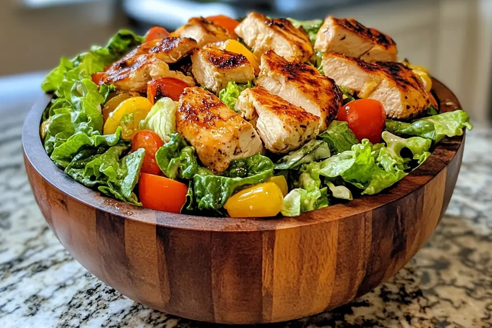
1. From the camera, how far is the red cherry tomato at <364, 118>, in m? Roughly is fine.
0.54m.
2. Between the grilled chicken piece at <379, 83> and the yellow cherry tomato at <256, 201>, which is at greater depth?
The grilled chicken piece.
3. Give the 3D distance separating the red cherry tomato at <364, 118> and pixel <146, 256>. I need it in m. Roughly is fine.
0.17m.
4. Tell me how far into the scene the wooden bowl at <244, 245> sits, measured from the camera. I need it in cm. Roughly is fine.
45cm.
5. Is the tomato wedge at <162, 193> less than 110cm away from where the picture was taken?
Yes.
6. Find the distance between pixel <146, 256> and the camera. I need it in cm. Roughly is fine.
47cm.
